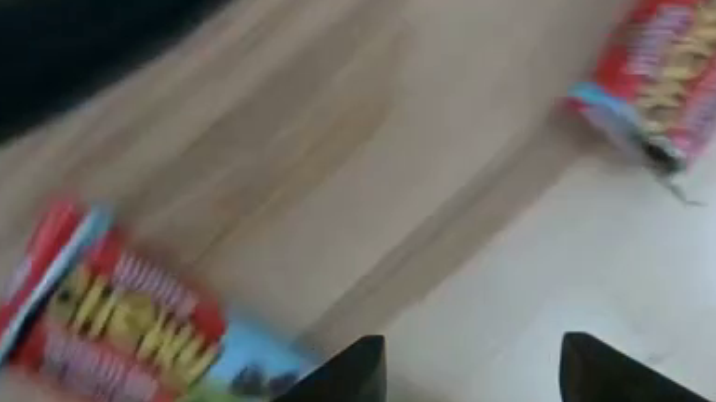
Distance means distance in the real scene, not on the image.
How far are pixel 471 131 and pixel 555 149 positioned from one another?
24mm

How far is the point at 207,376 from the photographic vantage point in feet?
0.442

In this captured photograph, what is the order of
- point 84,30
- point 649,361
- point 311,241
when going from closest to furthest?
point 84,30, point 311,241, point 649,361

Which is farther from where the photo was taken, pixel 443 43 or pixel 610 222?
pixel 610 222

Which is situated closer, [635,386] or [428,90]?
[635,386]

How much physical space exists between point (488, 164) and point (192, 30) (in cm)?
7.3

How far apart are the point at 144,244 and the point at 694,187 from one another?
0.148m

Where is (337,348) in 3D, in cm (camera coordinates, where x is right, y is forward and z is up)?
(-0.5, 15.5, -3.8)

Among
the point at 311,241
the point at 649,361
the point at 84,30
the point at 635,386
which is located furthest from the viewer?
the point at 649,361

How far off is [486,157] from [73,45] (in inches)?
3.57

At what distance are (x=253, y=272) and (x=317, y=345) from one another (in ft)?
0.086

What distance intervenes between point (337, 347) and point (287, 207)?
0.132 ft

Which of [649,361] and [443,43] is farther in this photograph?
[649,361]

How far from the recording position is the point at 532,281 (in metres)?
0.163

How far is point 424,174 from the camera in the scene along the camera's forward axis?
0.147m

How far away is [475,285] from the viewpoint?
15.9cm

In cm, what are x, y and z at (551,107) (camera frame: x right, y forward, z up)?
(4.8, 14.9, 2.3)

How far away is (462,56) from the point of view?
0.140m

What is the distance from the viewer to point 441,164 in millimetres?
147

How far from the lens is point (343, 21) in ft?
0.434

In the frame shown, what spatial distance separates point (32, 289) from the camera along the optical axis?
12.4cm

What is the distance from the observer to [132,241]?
136mm

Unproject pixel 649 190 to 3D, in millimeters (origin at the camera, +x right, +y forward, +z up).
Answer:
(82, 163, 3)
